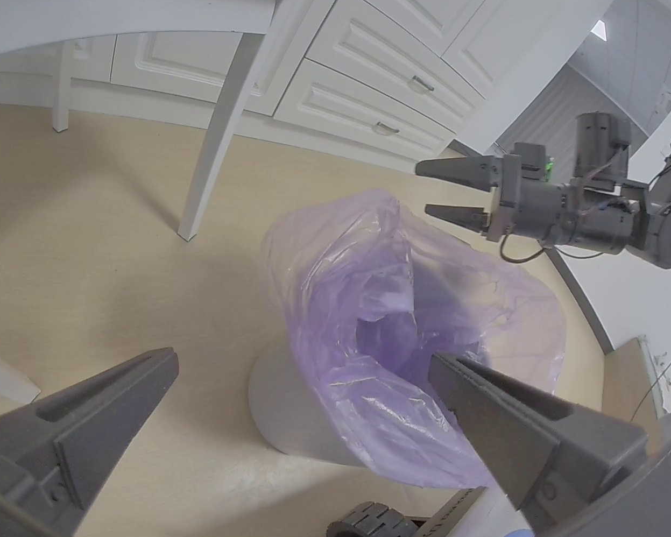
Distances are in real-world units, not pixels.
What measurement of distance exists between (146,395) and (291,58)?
67.5 centimetres

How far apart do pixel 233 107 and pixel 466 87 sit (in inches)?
36.14

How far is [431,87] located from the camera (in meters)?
0.744

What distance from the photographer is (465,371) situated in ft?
0.282

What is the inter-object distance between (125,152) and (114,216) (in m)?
0.168

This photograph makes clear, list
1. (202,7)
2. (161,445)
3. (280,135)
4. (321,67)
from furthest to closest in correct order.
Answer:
(280,135) → (321,67) → (161,445) → (202,7)

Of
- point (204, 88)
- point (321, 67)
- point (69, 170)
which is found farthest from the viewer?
point (321, 67)

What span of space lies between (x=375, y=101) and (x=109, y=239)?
2.468 feet

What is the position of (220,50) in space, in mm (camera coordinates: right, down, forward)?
(-230, -442, 431)

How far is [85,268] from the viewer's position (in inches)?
12.06

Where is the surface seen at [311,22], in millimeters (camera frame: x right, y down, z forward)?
(-38, -515, 449)

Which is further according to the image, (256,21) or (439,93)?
(439,93)

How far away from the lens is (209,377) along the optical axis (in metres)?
0.351

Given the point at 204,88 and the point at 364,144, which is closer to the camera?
the point at 204,88

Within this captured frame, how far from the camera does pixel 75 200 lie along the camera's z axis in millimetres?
330

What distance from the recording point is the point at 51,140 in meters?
0.330

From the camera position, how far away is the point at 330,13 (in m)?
0.443

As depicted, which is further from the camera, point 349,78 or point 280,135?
point 280,135

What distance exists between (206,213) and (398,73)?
637mm

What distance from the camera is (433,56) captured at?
646 millimetres

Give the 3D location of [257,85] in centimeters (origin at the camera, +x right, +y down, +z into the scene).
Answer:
(-17.7, -42.5, 54.5)

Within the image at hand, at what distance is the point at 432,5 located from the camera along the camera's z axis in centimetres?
49.8

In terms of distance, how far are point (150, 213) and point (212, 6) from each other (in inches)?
15.16
